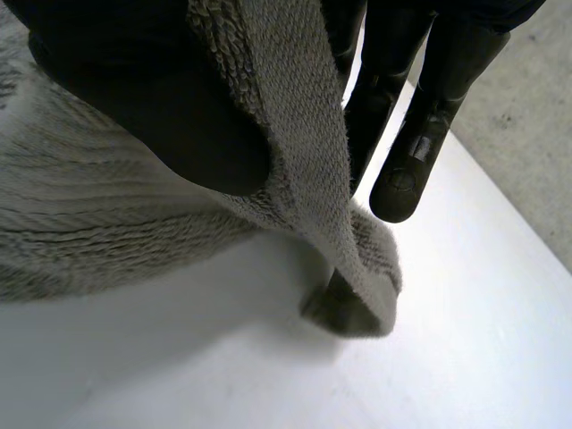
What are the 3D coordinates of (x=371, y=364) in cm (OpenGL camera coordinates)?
(5.0, -8.6, -19.7)

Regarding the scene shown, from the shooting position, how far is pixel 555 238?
0.557 m

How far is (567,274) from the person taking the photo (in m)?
0.541

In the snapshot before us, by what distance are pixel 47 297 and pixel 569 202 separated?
0.669 m

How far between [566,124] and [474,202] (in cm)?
20.8

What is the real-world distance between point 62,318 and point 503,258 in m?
0.445

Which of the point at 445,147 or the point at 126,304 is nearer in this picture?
the point at 126,304

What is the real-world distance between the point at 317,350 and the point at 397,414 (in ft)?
0.189

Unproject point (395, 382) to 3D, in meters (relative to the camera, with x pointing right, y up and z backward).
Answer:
(0.064, -0.097, -0.200)

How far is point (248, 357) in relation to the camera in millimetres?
154

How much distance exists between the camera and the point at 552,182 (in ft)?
1.784

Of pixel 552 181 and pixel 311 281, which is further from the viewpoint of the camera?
pixel 552 181

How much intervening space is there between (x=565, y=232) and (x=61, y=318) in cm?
67.4

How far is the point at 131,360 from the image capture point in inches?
4.98

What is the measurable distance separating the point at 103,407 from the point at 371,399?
13.0 centimetres

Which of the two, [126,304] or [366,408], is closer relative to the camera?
[126,304]

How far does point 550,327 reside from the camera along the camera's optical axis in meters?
0.381

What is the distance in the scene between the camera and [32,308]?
0.389ft

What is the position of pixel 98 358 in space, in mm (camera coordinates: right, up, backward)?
(-64, -51, -121)

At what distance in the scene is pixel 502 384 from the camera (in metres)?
0.262

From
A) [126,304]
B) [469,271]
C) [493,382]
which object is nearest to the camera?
[126,304]

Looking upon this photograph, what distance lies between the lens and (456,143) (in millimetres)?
592

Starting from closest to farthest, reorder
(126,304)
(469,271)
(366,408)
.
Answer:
1. (126,304)
2. (366,408)
3. (469,271)
